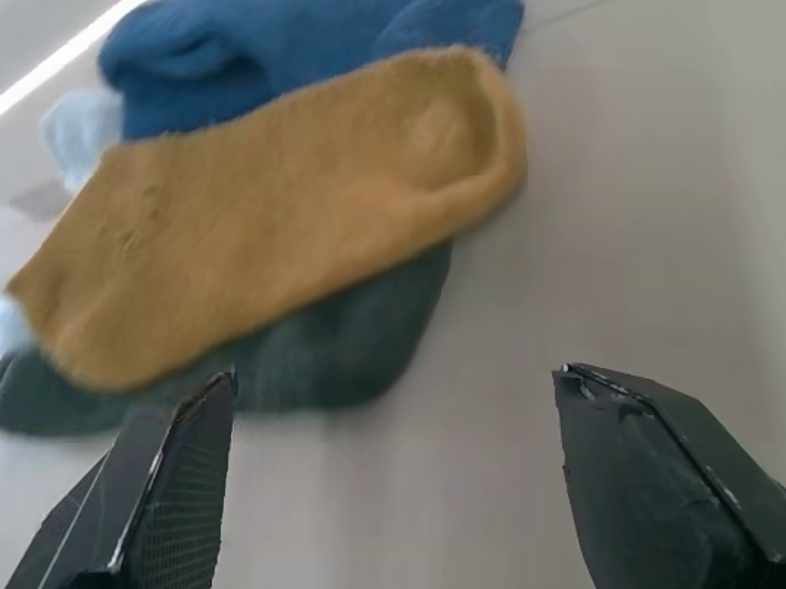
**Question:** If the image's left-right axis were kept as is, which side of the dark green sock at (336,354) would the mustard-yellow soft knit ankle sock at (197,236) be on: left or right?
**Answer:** Left

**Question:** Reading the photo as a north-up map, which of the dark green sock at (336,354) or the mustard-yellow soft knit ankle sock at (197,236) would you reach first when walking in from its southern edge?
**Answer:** The dark green sock

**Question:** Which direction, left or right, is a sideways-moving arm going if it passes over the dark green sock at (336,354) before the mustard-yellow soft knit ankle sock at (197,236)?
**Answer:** Left

